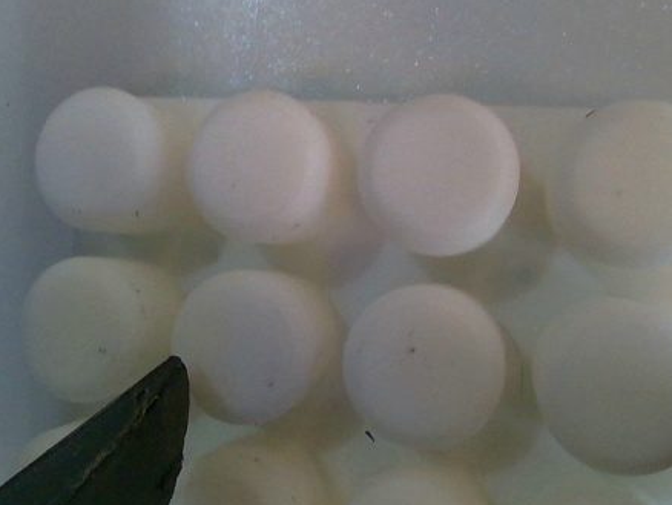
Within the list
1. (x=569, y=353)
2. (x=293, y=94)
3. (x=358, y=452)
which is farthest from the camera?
(x=293, y=94)

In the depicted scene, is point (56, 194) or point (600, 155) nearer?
point (600, 155)

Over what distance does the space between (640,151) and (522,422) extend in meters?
0.05

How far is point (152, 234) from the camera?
0.12m

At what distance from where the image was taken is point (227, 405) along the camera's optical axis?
103 millimetres

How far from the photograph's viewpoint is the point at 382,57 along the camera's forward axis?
0.12m

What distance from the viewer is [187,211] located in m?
0.12

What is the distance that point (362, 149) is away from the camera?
0.10m

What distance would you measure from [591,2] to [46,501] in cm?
12.1

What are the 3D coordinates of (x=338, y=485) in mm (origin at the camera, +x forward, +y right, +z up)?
(110, 1, -42)

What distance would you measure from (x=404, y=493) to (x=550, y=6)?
0.10m

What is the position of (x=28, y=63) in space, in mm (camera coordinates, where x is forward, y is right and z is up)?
(147, -71, 44)

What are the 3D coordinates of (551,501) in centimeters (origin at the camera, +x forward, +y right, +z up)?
(9.6, 3.5, -4.0)

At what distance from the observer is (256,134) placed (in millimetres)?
104

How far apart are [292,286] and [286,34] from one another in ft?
0.19

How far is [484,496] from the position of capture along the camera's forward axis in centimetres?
10.2

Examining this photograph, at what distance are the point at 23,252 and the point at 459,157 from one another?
0.349ft

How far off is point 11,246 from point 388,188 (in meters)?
0.10

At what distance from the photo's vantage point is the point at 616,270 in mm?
99

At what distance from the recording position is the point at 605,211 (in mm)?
87

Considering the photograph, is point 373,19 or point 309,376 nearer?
point 309,376

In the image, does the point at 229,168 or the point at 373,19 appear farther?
the point at 373,19

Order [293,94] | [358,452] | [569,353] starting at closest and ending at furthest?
[569,353] → [358,452] → [293,94]
